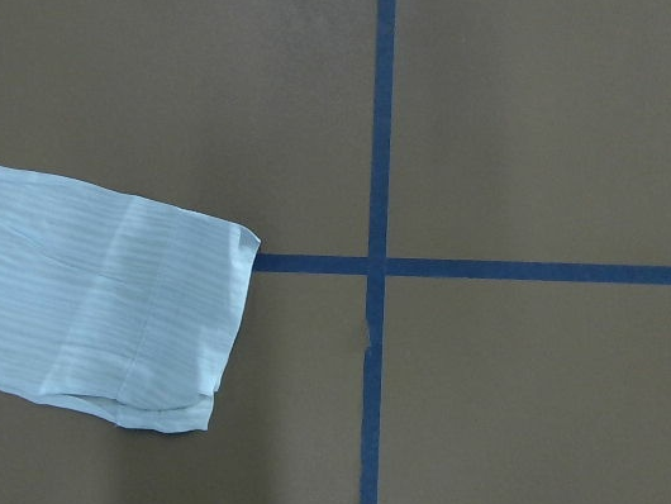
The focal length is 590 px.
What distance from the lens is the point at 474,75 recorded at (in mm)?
328

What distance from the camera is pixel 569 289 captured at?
326mm

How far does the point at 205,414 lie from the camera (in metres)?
0.316

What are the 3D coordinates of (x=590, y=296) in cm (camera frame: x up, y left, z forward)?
(-2.5, -13.9, 32.6)

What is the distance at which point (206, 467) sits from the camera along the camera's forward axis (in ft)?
1.048

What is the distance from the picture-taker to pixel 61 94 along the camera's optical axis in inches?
12.72

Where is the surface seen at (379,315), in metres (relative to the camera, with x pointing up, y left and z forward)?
(-0.035, -0.024, 0.323)

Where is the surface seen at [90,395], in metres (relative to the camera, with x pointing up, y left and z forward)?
(-0.079, 0.134, 0.315)

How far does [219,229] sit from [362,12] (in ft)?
0.476

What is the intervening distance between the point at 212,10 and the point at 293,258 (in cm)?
14.6

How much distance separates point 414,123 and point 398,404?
155 millimetres

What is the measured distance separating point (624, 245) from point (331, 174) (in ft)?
0.542

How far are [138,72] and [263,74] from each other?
0.070 meters

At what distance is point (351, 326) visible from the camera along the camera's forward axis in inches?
12.71

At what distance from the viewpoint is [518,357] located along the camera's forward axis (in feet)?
1.063

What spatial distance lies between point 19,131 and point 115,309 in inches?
4.52

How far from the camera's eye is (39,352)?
0.315 meters

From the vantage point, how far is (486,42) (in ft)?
1.079
